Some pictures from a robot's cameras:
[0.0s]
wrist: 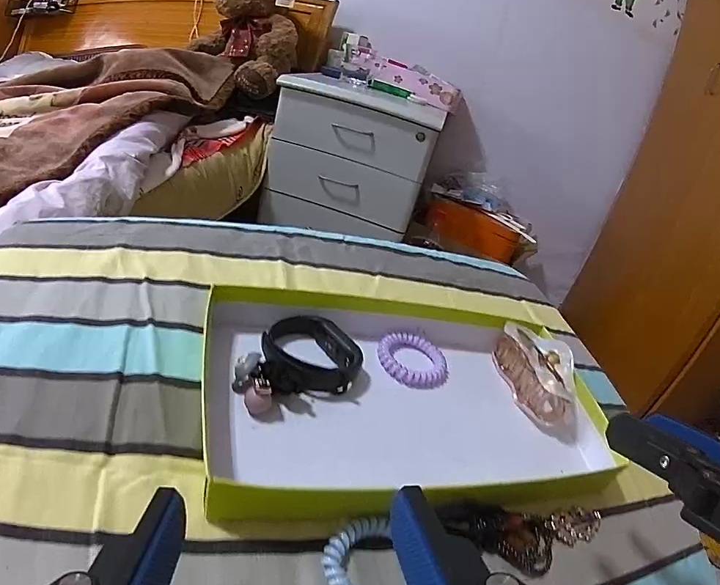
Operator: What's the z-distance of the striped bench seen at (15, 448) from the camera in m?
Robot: I'd say 0.170 m.
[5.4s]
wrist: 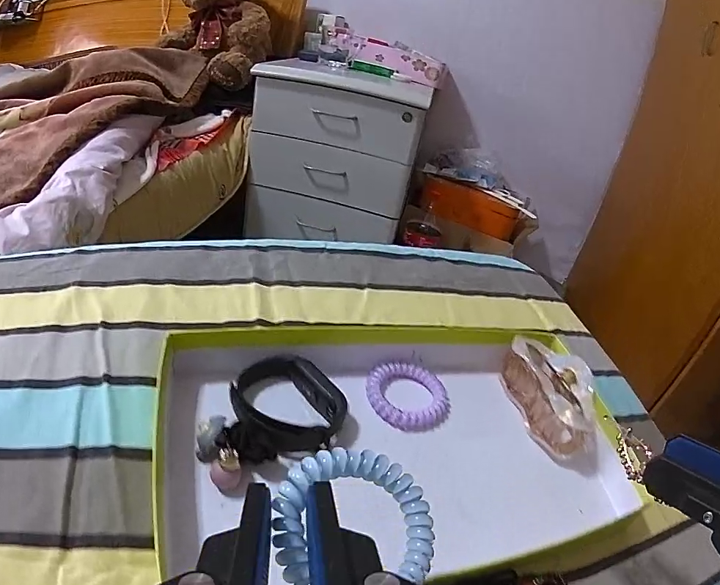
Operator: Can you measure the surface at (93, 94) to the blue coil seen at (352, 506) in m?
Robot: It comes to 1.001 m.
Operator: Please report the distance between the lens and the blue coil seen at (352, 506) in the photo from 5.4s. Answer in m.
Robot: 0.205 m from the camera.
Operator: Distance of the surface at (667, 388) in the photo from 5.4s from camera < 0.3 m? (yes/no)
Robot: no
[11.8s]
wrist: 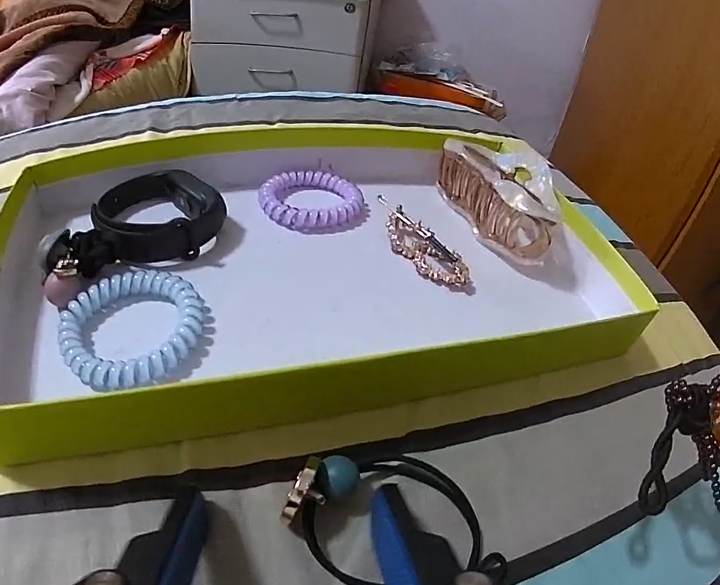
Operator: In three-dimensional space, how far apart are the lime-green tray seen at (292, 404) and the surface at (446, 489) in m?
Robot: Best guess: 0.057 m.
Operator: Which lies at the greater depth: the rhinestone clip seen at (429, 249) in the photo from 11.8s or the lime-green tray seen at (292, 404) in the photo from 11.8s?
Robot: That's the rhinestone clip.
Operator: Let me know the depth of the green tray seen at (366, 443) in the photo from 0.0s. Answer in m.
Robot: 0.248 m, roughly.
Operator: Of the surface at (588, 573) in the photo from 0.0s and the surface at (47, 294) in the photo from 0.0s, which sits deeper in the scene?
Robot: The surface at (47, 294) in the photo from 0.0s lies farther out.
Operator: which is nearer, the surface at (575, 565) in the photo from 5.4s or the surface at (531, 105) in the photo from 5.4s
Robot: The surface at (575, 565) in the photo from 5.4s is closest.
